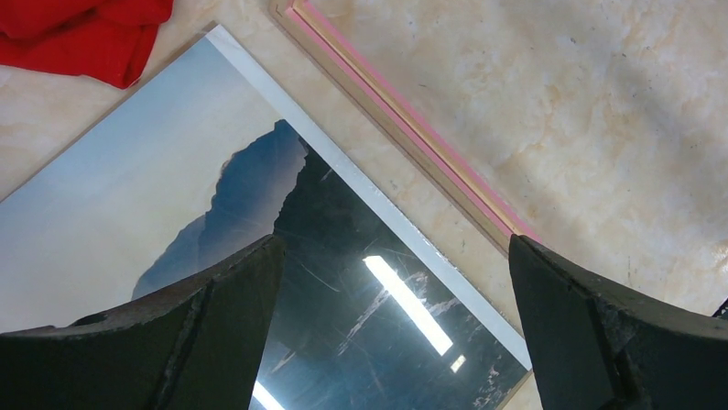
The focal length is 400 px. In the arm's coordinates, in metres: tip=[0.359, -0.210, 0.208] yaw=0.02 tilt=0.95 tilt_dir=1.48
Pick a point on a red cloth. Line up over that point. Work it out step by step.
Red cloth: pixel (81, 16)
Spot straight below the gripper: (361, 229)
Gap right in the image ≈ -0.197 m
Gap up in the image ≈ 0.148 m
Image right, in the arm's axes = (cos(yaw), sin(yaw)) = (cos(0.02), sin(0.02)) = (1.000, 0.020)
Image up, in the arm's axes = (-sin(yaw), cos(yaw)) = (-0.020, 1.000)
Move = gap right × image right + gap up × image up = -0.197 × (1.000, 0.020) + 0.148 × (-0.020, 1.000) = (-0.200, 0.144) m
New position = tip + move = (0.359, -0.210) + (-0.200, 0.144) = (0.159, -0.066) m
Length of the move = √((-0.200)² + 0.144²) = 0.246 m
Lined up already (within 0.02 m)? 0.246 ≥ 0.02, so no
